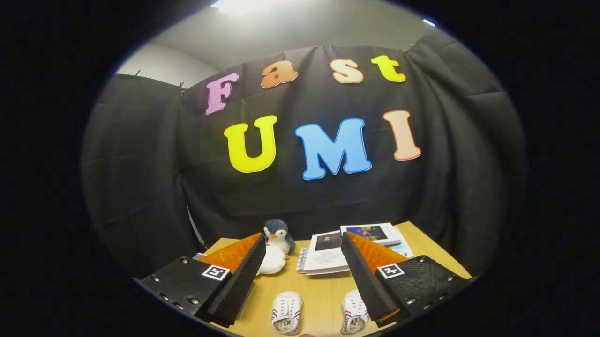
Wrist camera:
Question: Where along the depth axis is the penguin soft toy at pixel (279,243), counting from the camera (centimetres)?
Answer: 60.6 cm

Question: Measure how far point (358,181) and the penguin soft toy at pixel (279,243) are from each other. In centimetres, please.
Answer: 52.9 cm

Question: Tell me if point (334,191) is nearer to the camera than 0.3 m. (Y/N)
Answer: N

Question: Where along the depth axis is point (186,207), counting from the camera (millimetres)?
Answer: 918 mm

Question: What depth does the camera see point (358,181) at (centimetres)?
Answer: 77.9 cm

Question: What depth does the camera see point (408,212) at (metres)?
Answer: 0.766 m

